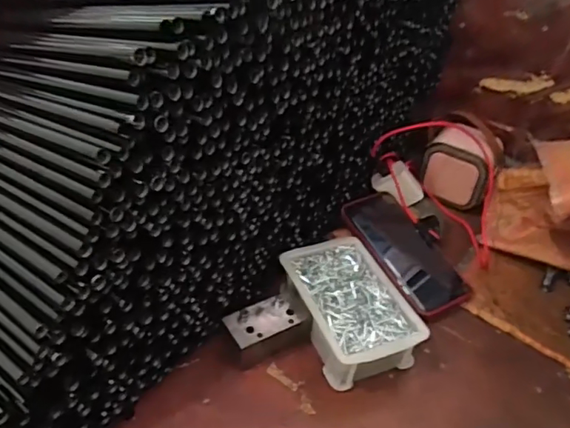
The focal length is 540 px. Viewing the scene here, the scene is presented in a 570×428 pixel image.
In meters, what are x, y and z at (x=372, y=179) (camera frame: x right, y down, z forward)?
(0.114, -0.045, 0.700)

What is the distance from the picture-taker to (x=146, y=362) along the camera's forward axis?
0.453 metres

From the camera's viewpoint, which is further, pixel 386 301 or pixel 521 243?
pixel 521 243

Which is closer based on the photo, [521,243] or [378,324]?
[378,324]

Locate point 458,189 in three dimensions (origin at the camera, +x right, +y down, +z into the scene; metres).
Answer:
(0.227, -0.032, 0.705)

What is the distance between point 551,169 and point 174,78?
0.380m

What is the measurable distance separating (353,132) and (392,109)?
0.089 m

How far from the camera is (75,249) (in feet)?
1.203

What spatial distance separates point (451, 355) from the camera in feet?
1.807

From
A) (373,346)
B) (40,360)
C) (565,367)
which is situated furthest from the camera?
(565,367)

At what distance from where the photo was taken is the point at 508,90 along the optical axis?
68.8 cm

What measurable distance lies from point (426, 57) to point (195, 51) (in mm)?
386

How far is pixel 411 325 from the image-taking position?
510 millimetres

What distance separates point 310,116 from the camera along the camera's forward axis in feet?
1.783

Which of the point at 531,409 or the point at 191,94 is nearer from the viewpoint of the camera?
the point at 191,94

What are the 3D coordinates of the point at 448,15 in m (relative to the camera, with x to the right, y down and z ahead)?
(0.205, -0.248, 0.675)

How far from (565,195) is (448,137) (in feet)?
0.723

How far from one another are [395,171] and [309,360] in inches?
10.70

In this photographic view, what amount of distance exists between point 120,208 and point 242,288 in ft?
0.613

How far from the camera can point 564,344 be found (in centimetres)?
56.5

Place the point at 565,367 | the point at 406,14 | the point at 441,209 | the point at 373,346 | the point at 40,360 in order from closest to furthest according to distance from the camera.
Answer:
the point at 40,360 < the point at 373,346 < the point at 565,367 < the point at 406,14 < the point at 441,209

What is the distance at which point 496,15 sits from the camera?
2.156 ft

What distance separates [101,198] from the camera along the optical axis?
381 millimetres
